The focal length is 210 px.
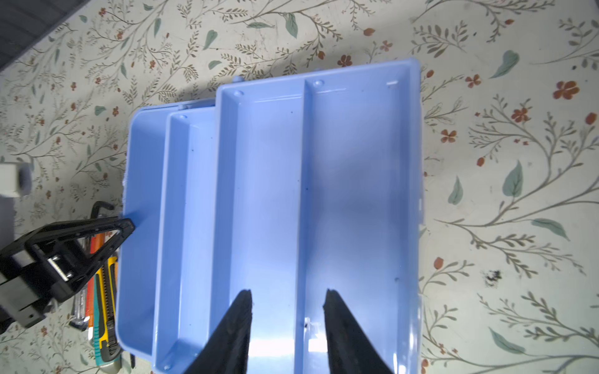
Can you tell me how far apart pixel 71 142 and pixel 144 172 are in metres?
0.312

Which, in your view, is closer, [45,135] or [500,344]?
[500,344]

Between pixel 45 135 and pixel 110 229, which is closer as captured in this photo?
pixel 110 229

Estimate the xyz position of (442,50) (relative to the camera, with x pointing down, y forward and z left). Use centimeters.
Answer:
(-12.9, 21.7, -15.9)

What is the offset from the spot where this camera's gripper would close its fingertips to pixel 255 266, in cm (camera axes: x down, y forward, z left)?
(1.4, 8.0, 2.7)

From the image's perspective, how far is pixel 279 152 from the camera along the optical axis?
16.8cm

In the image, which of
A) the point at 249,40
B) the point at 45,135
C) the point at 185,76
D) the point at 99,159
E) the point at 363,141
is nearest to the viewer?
the point at 363,141

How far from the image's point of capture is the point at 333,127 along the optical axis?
0.533ft

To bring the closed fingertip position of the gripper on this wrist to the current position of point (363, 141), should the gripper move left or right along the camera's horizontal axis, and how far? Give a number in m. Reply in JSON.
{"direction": "right", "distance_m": 0.057}

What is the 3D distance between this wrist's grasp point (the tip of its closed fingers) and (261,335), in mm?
114

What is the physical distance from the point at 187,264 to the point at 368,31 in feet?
1.018

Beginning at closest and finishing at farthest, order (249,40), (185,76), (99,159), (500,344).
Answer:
(500,344) < (249,40) < (185,76) < (99,159)

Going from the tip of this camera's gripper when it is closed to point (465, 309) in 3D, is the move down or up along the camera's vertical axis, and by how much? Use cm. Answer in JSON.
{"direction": "down", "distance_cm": 6.3}

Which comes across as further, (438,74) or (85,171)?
(85,171)

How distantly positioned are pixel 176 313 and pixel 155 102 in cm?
30.2

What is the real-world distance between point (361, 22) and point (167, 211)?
0.943ft

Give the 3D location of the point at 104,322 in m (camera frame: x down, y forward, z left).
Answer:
(0.205, 0.327, 0.287)

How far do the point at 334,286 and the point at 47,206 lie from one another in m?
0.592

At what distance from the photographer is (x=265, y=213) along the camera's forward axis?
0.170m

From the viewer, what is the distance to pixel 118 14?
38.7cm

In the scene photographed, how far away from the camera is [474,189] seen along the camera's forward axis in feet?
0.664

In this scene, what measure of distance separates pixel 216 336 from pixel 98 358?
43.6 cm

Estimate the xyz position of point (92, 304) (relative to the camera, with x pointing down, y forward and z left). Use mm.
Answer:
(194, 356, 334)

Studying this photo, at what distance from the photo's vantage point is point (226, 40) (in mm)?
307

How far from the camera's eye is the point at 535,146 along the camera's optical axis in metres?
0.190

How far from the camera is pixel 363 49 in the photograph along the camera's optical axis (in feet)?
0.798

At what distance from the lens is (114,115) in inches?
14.81
